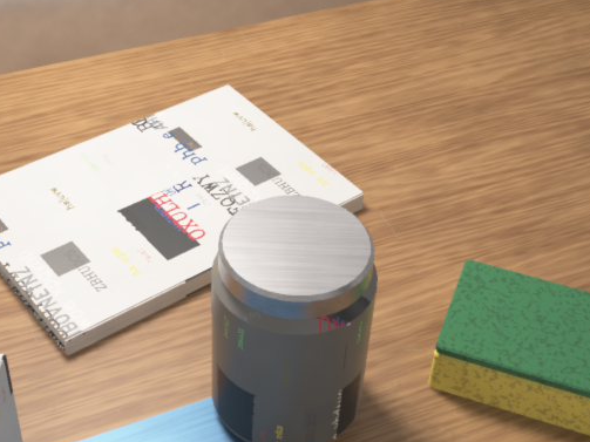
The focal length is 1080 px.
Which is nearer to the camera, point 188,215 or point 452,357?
point 452,357

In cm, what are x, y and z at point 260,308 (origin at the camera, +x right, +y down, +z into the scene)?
(-1.5, 4.0, 48.6)

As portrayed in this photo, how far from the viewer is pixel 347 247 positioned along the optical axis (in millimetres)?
503

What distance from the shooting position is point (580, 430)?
22.46 inches

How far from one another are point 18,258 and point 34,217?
0.122 feet

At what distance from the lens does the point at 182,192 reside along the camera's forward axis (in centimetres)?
68.5

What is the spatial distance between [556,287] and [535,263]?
0.218 ft

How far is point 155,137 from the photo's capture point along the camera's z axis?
0.726 metres

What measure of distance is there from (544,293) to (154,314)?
22.1 centimetres

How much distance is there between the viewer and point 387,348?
0.611 metres

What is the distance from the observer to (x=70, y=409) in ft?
1.861

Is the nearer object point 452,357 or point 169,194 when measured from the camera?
point 452,357

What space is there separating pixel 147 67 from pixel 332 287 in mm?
383

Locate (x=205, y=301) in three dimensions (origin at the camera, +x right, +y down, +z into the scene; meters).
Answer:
(-0.052, 0.048, 0.632)

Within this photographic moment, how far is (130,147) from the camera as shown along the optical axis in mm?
717

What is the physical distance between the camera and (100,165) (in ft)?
2.299

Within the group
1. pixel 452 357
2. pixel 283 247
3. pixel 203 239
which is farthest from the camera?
pixel 203 239

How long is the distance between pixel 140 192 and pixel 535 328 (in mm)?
260

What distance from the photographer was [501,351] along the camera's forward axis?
22.35 inches

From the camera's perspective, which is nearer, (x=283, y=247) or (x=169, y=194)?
(x=283, y=247)

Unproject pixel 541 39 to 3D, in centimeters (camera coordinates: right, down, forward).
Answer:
(19.7, -14.6, 87.0)

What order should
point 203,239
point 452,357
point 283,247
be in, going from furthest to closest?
point 203,239 → point 452,357 → point 283,247

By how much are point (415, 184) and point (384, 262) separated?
3.18 inches
